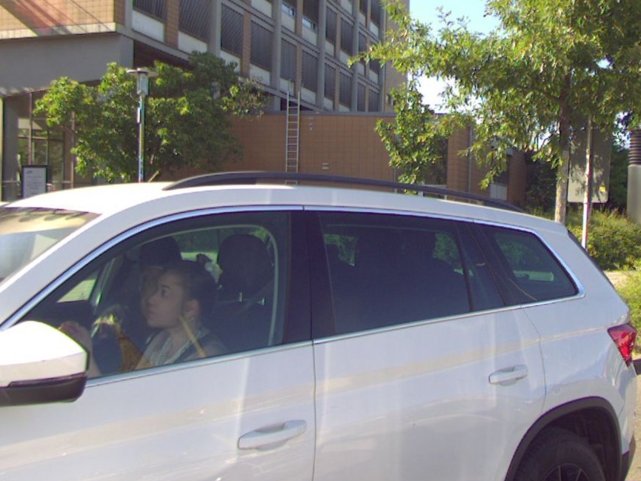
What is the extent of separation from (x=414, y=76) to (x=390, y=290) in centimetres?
507

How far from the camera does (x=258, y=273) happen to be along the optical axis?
7.66ft

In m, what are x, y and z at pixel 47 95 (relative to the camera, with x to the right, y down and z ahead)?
(-9.11, -4.65, 24.79)

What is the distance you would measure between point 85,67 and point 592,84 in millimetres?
23340

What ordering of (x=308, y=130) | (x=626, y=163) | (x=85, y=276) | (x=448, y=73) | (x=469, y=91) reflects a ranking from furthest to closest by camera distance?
(x=308, y=130) → (x=626, y=163) → (x=469, y=91) → (x=448, y=73) → (x=85, y=276)

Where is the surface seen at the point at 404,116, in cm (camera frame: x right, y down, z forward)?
(251, -355, 2186)

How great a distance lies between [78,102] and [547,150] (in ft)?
61.1

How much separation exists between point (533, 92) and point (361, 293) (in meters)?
5.86

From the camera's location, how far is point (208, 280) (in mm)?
2416

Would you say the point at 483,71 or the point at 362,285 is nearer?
the point at 362,285

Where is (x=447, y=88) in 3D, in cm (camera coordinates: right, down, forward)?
(166, -192, 957)

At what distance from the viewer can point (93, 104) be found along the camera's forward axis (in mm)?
25032

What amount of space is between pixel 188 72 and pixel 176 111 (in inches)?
105

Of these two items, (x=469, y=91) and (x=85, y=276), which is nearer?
(x=85, y=276)

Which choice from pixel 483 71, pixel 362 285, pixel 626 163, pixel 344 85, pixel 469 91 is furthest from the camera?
pixel 344 85

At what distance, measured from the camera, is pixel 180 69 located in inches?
1007

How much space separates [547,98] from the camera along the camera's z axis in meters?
9.57

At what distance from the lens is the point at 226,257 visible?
236 cm

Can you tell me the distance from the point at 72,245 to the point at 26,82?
29.4m

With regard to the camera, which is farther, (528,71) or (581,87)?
(581,87)

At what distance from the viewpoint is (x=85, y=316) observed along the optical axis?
10.8ft

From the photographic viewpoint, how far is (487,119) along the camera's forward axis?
28.4ft

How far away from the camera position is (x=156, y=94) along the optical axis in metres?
25.8
